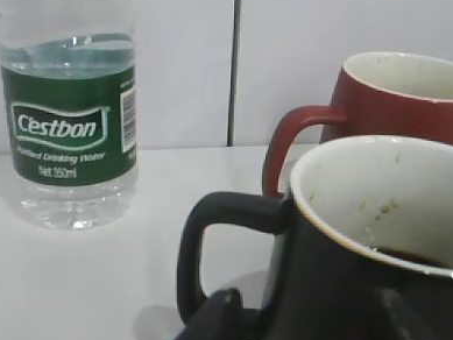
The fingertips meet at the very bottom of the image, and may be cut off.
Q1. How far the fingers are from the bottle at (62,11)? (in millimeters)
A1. 191 mm.

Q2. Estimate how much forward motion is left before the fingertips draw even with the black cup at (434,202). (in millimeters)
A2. 90 mm.

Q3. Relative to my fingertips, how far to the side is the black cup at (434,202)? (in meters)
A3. Right 0.049 m.

